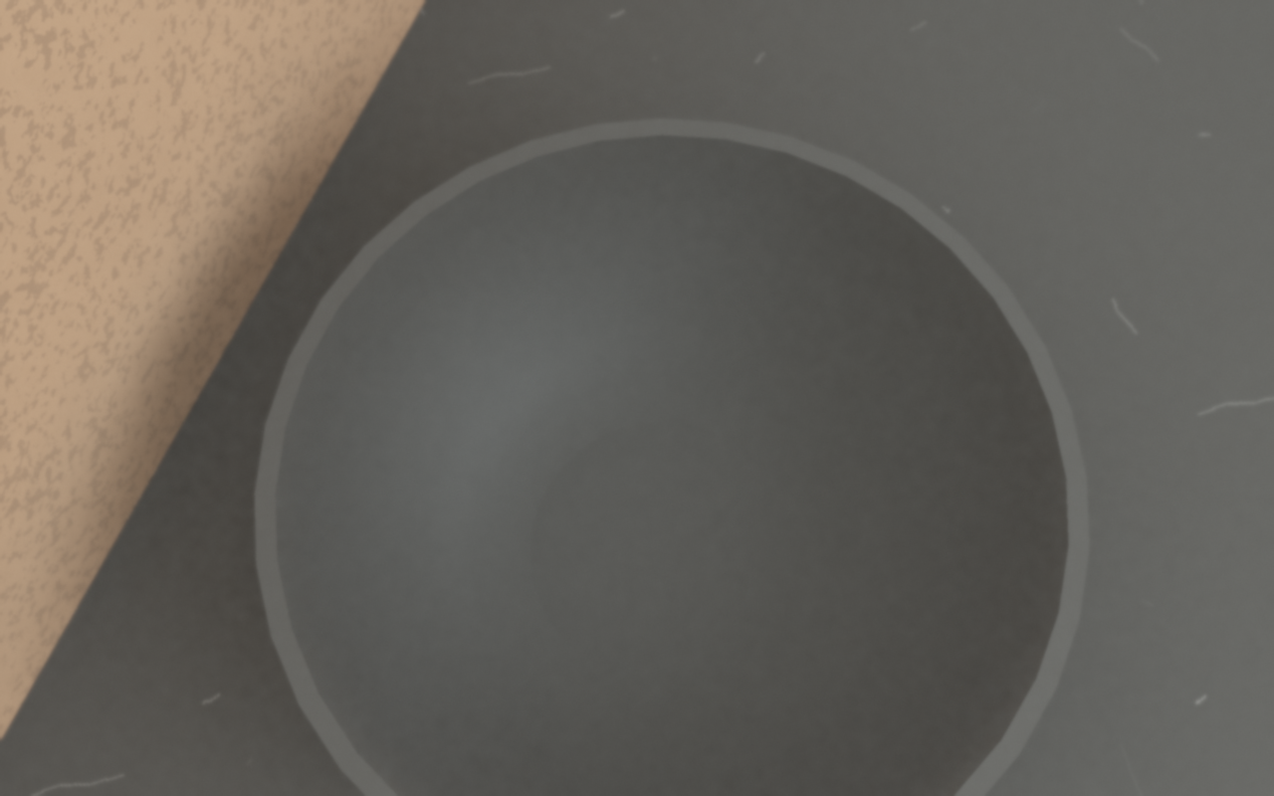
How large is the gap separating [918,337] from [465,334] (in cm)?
7.7

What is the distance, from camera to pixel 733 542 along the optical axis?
9.56 inches

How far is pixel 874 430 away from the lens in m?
0.242

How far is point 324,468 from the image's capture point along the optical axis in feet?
0.714

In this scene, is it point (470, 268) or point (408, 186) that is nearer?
point (470, 268)

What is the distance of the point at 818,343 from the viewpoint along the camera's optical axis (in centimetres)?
24.4

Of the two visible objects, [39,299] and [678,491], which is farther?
[678,491]

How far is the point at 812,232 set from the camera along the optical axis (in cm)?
23.3

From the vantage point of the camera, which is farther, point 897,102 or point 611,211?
point 897,102

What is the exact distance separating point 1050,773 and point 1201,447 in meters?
0.067

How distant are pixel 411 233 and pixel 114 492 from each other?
72mm

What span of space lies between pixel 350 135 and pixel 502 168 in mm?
66

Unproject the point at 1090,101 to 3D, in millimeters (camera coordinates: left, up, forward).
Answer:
(-90, 59, 276)

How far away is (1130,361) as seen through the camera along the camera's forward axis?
259mm

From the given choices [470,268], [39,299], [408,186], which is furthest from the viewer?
[408,186]

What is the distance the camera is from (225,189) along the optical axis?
0.232 metres

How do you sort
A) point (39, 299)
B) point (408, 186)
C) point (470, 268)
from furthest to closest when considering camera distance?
point (408, 186) → point (470, 268) → point (39, 299)

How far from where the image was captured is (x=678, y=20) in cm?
28.1

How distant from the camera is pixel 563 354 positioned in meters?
0.248

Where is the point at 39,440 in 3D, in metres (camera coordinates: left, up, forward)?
(0.089, -0.006, 0.208)

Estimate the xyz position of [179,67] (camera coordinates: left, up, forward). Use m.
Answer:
(0.067, 0.048, 0.203)

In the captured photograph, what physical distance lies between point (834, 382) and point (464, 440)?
6.6cm

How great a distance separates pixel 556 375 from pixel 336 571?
5.5cm
